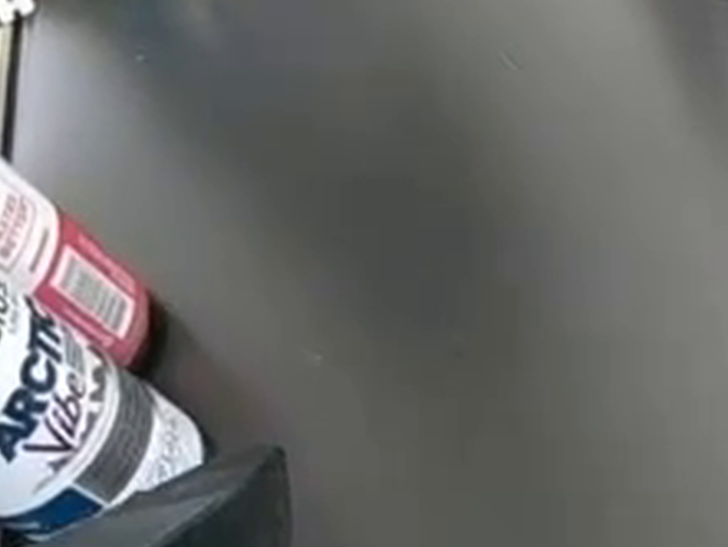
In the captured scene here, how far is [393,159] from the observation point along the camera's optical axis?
16.64 inches

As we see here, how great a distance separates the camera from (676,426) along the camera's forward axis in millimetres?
306

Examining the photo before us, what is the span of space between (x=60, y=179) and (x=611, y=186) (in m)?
0.256

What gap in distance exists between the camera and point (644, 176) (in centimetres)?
36.3

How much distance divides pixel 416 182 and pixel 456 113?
3.4cm

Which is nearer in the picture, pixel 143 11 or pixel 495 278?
pixel 495 278

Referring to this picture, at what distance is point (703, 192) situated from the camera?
0.348 m

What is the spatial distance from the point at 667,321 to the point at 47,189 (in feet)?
0.968

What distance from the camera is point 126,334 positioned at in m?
0.402

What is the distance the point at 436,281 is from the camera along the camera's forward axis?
0.378 metres

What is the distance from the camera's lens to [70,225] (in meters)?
0.391

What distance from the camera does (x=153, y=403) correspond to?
35.5 cm

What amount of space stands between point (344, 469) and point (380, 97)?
0.164 metres

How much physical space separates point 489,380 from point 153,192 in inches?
7.52

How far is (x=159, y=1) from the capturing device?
556 mm

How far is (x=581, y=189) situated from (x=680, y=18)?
0.085 metres

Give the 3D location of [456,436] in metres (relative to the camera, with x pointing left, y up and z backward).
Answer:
(-0.030, -0.052, -0.340)

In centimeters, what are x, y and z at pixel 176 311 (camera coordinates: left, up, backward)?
(6.8, -1.5, -42.7)

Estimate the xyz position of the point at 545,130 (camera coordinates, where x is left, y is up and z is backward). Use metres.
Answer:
(-0.068, 0.053, -0.396)
